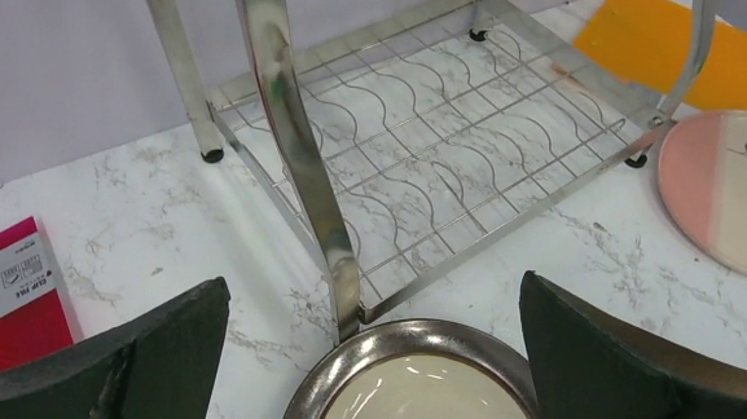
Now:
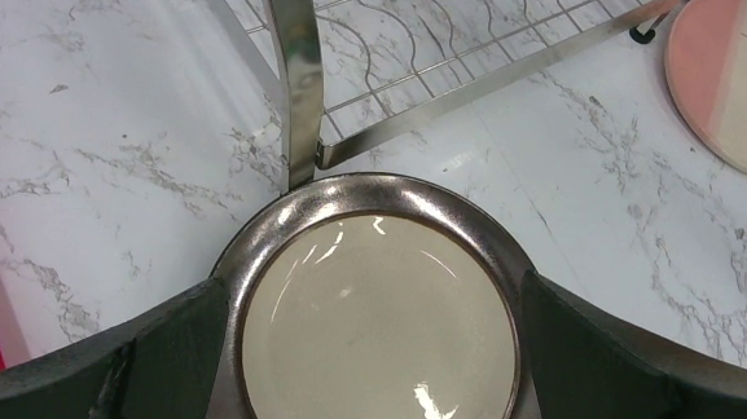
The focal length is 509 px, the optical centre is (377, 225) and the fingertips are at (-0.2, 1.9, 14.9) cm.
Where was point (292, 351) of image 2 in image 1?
out of view
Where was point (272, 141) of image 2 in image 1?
[324, 296]
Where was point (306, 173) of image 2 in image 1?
[352, 327]
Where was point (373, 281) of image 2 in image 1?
[416, 414]
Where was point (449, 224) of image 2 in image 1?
[475, 357]
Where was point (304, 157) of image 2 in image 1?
[350, 315]
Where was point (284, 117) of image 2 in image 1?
[329, 284]
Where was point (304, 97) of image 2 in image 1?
[342, 275]
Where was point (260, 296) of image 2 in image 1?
out of view
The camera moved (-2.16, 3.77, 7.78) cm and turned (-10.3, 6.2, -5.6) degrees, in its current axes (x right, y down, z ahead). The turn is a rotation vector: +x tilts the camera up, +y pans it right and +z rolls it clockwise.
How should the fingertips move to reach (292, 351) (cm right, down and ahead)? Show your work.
In image 1: out of view, so can't triangulate
Depth by eye: about 32.3 cm
Right of the camera = (x - centre x) * depth / focal length = (292 - 377) * 32.3 / 509 = -5.4 cm
Down from the camera = (y - centre y) * depth / focal length = (351 - 225) * 32.3 / 509 = 8.0 cm
From the fingertips = (right, down, depth) - fingertips = (-5.4, 8.0, 32.3) - (-0.2, 1.9, 14.9) = (-5.2, 6.1, 17.4) cm
If I closed now, would that point be between the fingertips? no
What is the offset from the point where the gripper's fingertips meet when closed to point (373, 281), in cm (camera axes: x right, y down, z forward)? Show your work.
In image 1: (416, 414)
Lens distortion: small
With the camera's turn undone = (416, 414) rotated by (10.3, -6.2, 5.6) degrees = (347, 315)
Shift in y = 315 - 281 = 34 px
Pixels from centre = 315 - 225 = 90 px
Depth = (focal length * move down - pixels from centre * move ahead) / shift = (509 * 3.77 - 90 * 7.78) / 34 = (1918.93 - 700.2) / 34 = 1218.73 / 34 = 35.8 cm
Right of the camera = (x - centre x) * depth / focal length = (373 - 377) * 35.8 / 509 = -0.3 cm
Down from the camera = (y - centre y) * depth / focal length = (281 - 225) * 35.8 / 509 = 3.9 cm
From the fingertips = (right, down, depth) - fingertips = (-0.3, 3.9, 35.8) - (-0.2, 1.9, 14.9) = (-0.1, 2.0, 20.9) cm
If I closed now, would that point be between the fingertips? no
